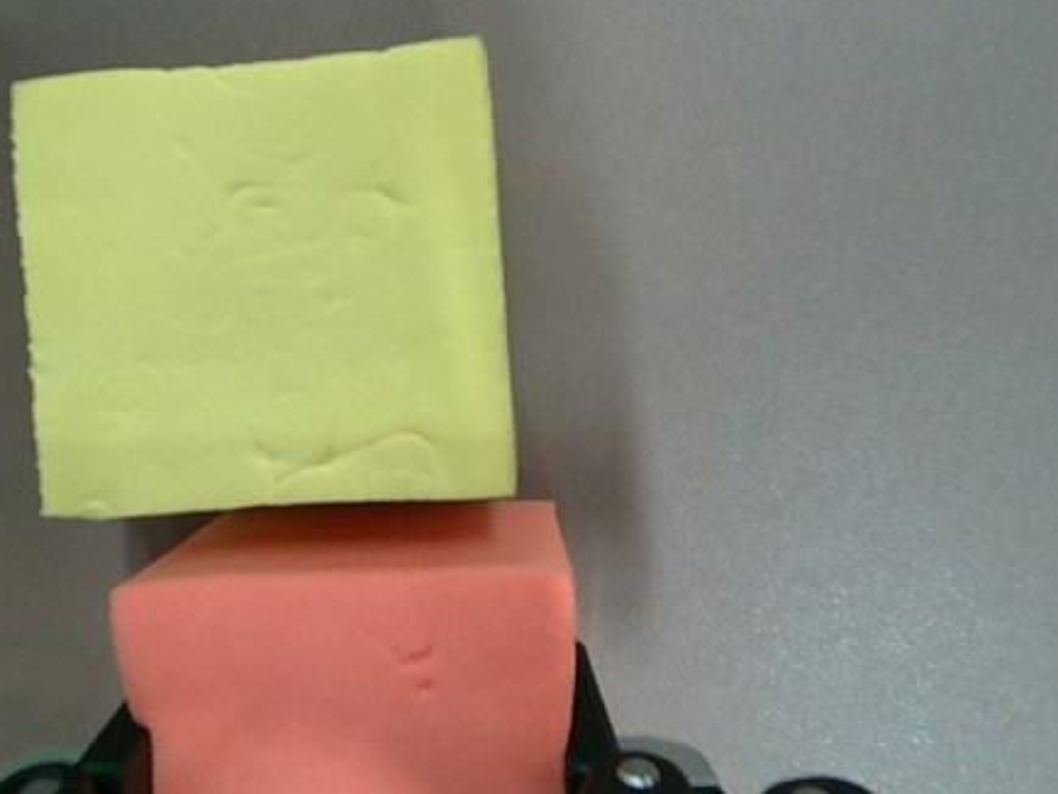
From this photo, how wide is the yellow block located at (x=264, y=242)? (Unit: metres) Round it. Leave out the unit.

0.06

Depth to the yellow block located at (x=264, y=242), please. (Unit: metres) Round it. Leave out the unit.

0.12

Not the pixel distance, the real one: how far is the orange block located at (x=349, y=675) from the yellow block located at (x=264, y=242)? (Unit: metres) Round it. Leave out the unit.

0.06

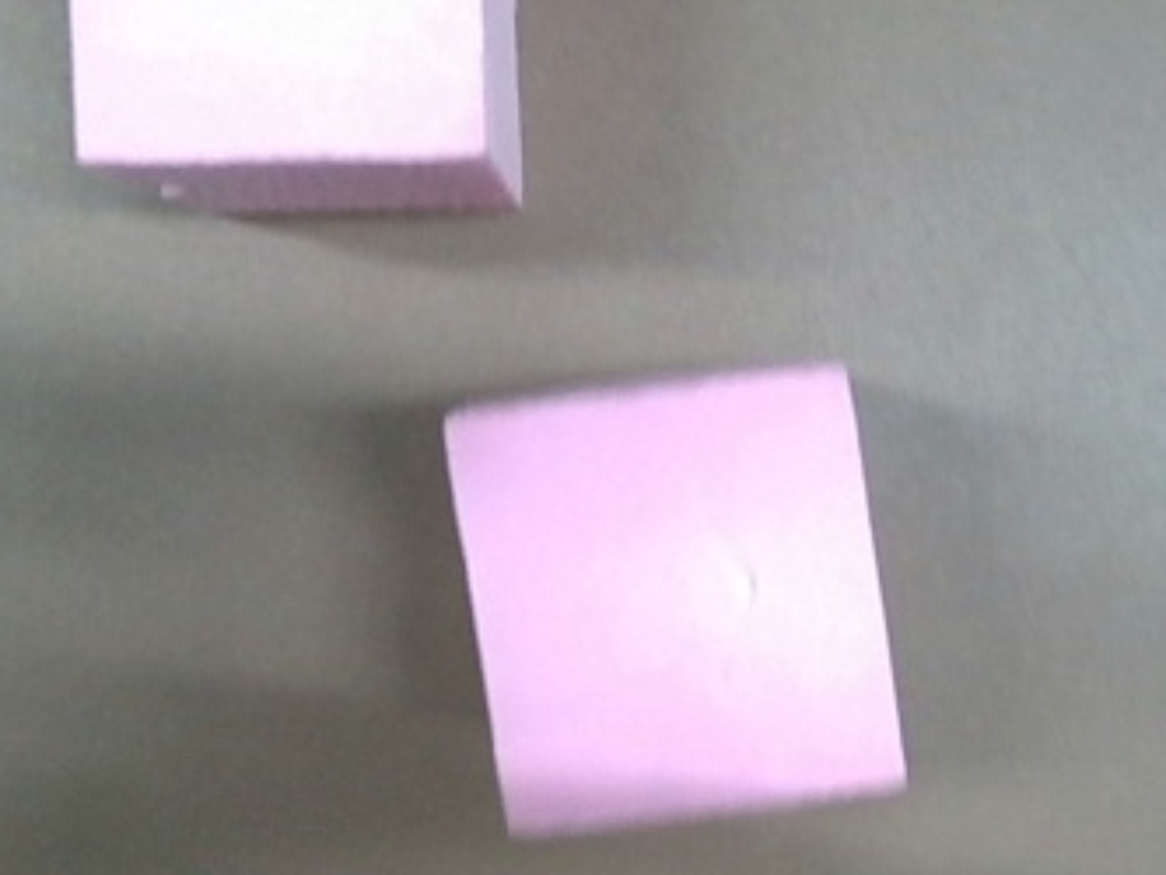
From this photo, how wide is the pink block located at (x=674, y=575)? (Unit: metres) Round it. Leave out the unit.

0.06

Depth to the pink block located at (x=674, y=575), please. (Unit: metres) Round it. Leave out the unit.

0.20

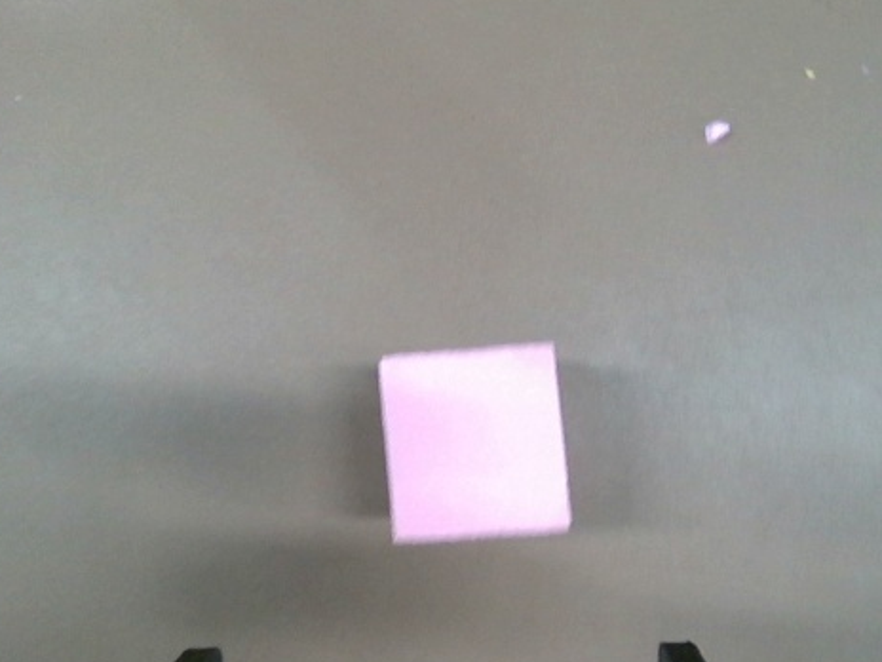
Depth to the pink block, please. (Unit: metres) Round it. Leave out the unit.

0.25

